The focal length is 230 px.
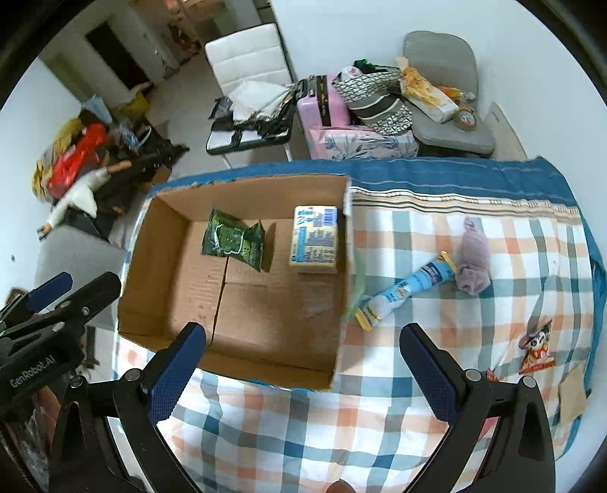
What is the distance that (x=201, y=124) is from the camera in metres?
1.813

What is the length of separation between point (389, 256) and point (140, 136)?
2.322 metres

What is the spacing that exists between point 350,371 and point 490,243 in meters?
0.309

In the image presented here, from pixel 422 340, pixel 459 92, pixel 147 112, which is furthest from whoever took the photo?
pixel 147 112

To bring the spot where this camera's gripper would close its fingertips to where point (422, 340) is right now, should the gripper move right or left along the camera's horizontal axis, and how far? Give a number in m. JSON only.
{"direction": "right", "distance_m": 0.051}

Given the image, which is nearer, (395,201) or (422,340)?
(422,340)

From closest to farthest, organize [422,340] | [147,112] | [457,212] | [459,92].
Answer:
[422,340], [457,212], [459,92], [147,112]

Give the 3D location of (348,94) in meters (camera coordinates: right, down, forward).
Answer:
(0.191, -0.659, 0.768)

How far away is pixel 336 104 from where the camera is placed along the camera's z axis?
2.804ft

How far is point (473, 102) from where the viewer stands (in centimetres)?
72.9

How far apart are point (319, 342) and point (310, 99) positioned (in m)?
0.987

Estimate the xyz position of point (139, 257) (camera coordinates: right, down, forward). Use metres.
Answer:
(-0.275, 0.000, 0.329)

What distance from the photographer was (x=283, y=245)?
1.247 feet

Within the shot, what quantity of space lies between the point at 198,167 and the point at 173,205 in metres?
1.449

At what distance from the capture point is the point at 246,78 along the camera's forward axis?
94.7 cm

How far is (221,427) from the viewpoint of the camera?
0.291 m

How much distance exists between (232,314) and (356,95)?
2.960 ft

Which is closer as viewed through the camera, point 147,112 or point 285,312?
point 285,312

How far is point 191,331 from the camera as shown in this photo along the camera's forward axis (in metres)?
0.093

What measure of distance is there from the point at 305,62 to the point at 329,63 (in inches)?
4.78

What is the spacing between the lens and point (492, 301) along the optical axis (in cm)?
27.1

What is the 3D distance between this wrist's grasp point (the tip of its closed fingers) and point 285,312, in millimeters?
221

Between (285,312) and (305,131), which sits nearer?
(285,312)

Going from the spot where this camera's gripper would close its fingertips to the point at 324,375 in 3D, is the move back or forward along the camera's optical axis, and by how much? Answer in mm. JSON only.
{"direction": "forward", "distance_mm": 141}

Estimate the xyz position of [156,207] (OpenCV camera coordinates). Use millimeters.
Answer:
(-263, -91, 356)

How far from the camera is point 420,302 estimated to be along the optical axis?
0.308m

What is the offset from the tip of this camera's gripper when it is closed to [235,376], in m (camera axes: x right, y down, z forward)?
(-0.072, 0.091, 0.093)
